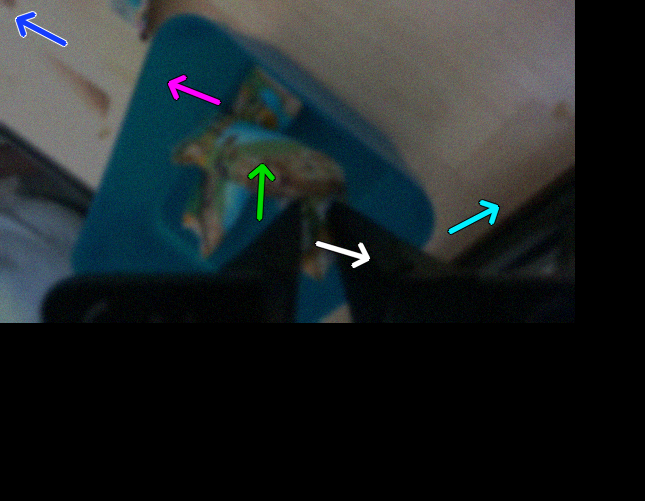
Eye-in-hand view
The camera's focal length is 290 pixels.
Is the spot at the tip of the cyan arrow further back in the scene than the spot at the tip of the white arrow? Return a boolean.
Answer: true
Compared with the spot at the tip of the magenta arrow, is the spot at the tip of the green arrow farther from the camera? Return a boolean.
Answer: false
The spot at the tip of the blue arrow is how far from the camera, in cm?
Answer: around 20.8 centimetres
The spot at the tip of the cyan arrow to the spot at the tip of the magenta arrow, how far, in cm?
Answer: around 18.3 centimetres
